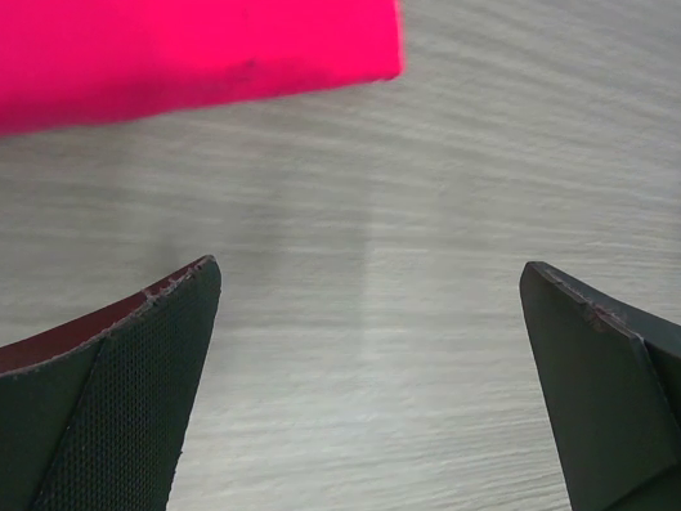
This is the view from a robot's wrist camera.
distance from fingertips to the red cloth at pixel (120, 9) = 14.7 centimetres
